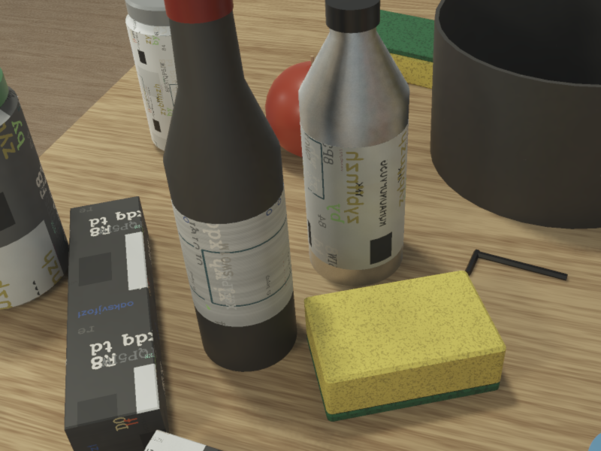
Q: Let me know whether the hex key at (512, 264) is farther from the camera than 300 mm.
A: Yes.
Q: Which one is more distant from the lens: the box at (112, 331) or the bottle at (228, 195)?
A: box
Q: What is the distance between the box at (112, 331) and the sponge at (402, 345), measured point to point, in mm? Digits only.
A: 165
Q: Give me the range from the camera to the sponge at (402, 345). Measure in mm. Digits only.
A: 398
Q: At what distance from the camera does pixel (183, 107) appear, in mm? Digits only.
A: 341
Q: how far is the hex key at (512, 264) from the bottle at (228, 195) in real life
Measure in mm. Digits only.
A: 229
Q: Need depth of pixel (530, 335) from the camera. Measure in mm. Digits only.
A: 445
Q: Would you say pixel (169, 88) is behind pixel (38, 252), depth-wise, from the camera's view?
A: Yes.
